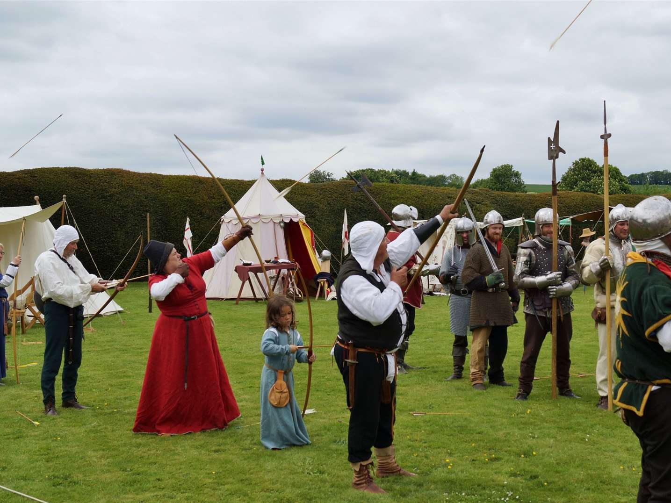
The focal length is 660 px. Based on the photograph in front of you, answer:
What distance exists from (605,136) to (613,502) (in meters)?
2.79

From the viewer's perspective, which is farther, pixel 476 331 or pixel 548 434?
pixel 476 331

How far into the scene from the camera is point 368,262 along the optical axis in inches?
142

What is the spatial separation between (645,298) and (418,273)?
1838 millimetres

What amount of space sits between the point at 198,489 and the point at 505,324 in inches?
133

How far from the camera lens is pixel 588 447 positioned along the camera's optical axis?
459 cm

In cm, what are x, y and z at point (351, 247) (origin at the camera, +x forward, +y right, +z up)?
(370, 9, 2)

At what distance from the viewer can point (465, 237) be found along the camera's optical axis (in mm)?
6869

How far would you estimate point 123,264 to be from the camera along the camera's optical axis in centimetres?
1769

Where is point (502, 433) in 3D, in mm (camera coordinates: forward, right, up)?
(4995, 1267, -1382)

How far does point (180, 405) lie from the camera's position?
520 centimetres

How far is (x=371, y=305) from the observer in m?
3.50

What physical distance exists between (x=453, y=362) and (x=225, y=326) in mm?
4700

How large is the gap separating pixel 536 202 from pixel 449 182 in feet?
55.1

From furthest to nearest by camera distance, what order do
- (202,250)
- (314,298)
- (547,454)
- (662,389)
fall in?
(202,250)
(314,298)
(547,454)
(662,389)

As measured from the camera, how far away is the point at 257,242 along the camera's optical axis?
14.5 meters

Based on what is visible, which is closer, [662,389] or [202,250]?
[662,389]

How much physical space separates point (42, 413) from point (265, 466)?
257cm

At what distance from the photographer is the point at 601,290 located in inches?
219

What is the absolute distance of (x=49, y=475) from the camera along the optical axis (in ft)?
14.3

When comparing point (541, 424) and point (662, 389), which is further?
point (541, 424)

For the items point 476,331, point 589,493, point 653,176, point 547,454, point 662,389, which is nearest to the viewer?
point 662,389

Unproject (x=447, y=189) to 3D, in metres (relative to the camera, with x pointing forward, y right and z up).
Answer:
(22.34, 3.80, 2.11)
